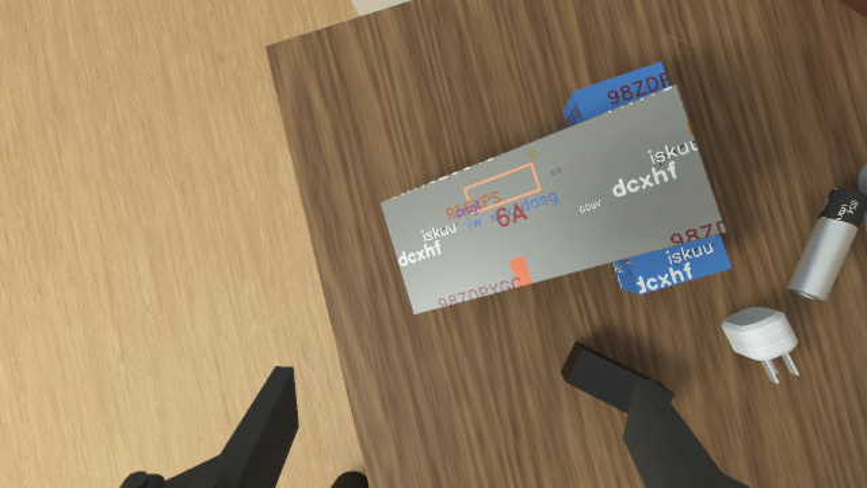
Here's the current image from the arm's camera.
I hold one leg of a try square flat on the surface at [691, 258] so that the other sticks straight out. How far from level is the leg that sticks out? Approx. 90 deg
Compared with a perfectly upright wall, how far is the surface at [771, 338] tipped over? Approx. 87 deg
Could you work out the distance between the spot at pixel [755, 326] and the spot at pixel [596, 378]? Approx. 4 inches
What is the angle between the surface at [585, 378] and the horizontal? Approx. 0 deg
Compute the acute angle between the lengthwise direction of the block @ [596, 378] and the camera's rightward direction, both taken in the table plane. Approx. 26 deg
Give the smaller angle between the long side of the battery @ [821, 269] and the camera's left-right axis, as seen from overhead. Approx. 67 deg
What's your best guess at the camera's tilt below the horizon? Approx. 83 deg
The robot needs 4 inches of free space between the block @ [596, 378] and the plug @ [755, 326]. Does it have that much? Nope
